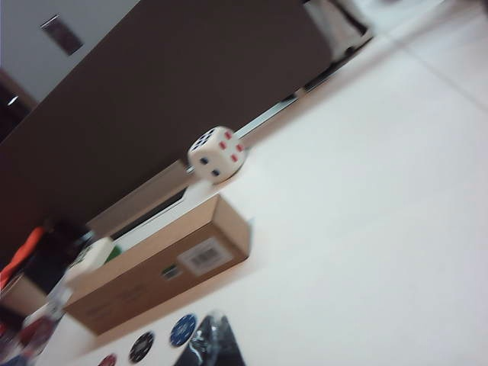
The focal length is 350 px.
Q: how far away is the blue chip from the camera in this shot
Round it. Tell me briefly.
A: 0.38 meters, roughly.
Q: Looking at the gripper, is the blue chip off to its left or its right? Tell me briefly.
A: Left for the blue chip.
